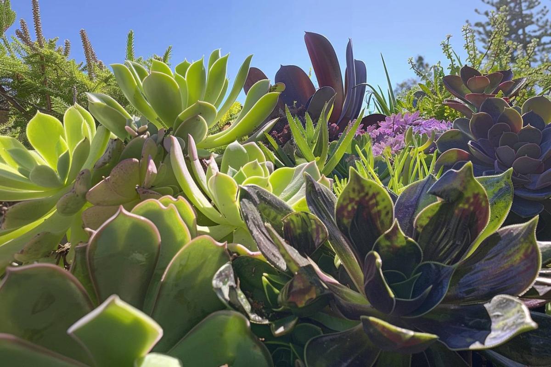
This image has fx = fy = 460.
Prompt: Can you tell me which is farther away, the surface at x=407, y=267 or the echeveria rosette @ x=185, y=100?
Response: The echeveria rosette @ x=185, y=100

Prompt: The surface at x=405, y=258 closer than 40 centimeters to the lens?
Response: Yes

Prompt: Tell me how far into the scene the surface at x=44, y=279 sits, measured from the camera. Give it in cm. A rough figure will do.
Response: Approx. 24 centimeters

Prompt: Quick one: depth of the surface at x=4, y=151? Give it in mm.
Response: Approx. 389 millimeters

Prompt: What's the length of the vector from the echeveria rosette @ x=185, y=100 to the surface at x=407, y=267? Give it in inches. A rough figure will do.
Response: Approx. 11 inches

